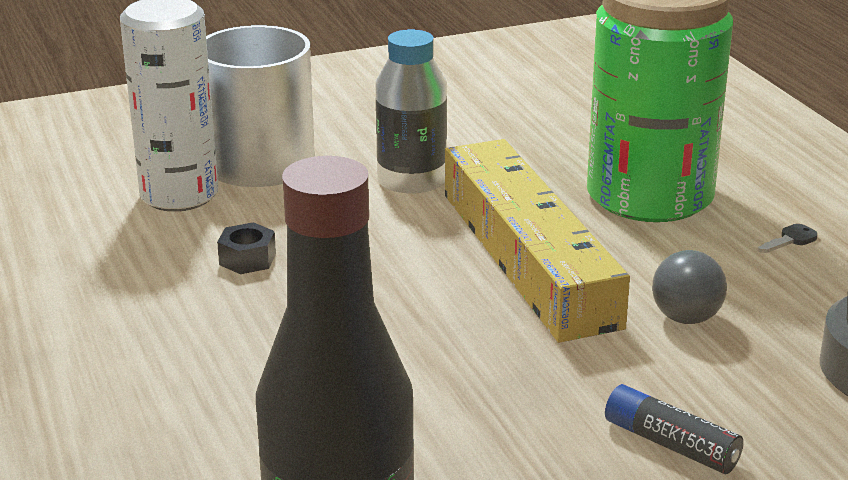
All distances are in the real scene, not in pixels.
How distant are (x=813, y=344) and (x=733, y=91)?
1.178 ft

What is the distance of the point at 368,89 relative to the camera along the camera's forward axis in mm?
1153

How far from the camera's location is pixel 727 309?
2.847 feet

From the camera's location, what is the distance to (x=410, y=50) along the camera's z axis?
957 mm

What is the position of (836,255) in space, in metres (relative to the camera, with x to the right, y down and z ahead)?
(0.260, 0.010, 0.923)

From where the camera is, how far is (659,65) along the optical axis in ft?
2.959

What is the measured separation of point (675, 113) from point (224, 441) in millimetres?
356

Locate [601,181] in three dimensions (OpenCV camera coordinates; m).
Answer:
(0.117, -0.038, 0.963)

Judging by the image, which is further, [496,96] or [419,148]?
[496,96]

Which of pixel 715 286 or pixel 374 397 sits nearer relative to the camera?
pixel 374 397

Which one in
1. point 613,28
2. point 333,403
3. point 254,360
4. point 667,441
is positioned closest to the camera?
point 333,403

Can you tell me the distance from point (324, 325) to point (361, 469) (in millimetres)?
58

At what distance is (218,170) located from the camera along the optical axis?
39.86 inches

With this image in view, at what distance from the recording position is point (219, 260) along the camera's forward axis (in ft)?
2.994

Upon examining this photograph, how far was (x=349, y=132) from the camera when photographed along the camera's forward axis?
1084 mm

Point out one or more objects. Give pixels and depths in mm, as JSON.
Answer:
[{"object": "bottle", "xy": [332, 343], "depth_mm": 525}, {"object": "nut", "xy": [246, 248], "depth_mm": 899}]

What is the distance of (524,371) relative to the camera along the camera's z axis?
81.2 cm

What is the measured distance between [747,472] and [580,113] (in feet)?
1.430
